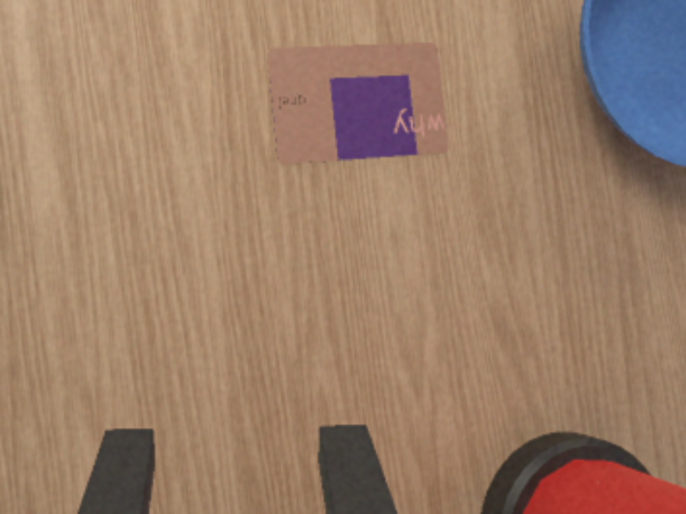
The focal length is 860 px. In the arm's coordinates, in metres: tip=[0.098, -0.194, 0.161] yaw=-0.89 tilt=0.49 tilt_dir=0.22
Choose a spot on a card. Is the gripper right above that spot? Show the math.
Card: at (357, 101)
Going straight down, the gripper lands at: (131, 355)
Error right in the picture: about 0.106 m
Error up in the picture: about 0.112 m
Picture right, in the arm's axes = (cos(yaw), sin(yaw)) = (cos(-0.89), sin(-0.89)) = (0.629, -0.777)
Picture up, in the arm's axes = (-sin(yaw), cos(yaw)) = (0.777, 0.629)
Move = error right * picture right + error up * picture up = 0.106 * (0.629, -0.777) + 0.112 * (0.777, 0.629) = (0.154, -0.012) m
Goal = tip + move = (0.098, -0.194) + (0.154, -0.012) = (0.252, -0.206) m
Distance to move = sqrt(0.154^2 + (-0.012)^2) = 0.154 m
Lined up (within 0.02 m)? 0.154 >= 0.02, so no
